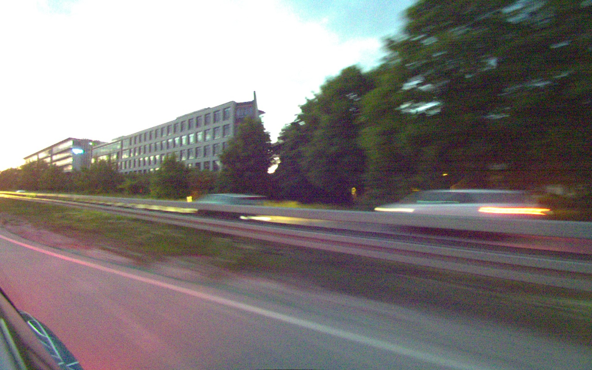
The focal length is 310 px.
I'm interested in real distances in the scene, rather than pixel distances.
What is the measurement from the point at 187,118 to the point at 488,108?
68179 millimetres

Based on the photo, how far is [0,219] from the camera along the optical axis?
16.0 metres

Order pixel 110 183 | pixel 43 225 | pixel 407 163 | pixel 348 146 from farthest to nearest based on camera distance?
pixel 110 183
pixel 348 146
pixel 407 163
pixel 43 225

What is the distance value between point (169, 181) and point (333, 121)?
118ft

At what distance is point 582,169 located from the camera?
1277cm

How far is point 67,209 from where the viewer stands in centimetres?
1871

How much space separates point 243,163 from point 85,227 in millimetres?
27351

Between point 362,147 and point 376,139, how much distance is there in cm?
707

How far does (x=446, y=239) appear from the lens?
941 centimetres

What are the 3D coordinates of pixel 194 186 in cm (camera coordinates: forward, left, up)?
(5238, 1652, -38)

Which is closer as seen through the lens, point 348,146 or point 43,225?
point 43,225

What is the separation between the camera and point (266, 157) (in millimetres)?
37310

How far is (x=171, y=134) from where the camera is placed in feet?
253

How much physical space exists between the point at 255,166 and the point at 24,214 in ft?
74.8

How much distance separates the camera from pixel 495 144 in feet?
47.0

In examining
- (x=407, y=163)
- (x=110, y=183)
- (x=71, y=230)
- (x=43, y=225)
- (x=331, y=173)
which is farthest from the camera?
(x=110, y=183)

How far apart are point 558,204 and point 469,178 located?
21.4 ft

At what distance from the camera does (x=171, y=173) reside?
165 feet

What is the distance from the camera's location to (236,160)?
39.8 metres

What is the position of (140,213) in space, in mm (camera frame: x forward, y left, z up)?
(12054, 5906, -1128)

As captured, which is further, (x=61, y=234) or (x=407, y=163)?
(x=407, y=163)

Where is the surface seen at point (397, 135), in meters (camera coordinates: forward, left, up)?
(16.41, -5.68, 2.52)

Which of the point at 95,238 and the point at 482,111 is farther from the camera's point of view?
the point at 482,111
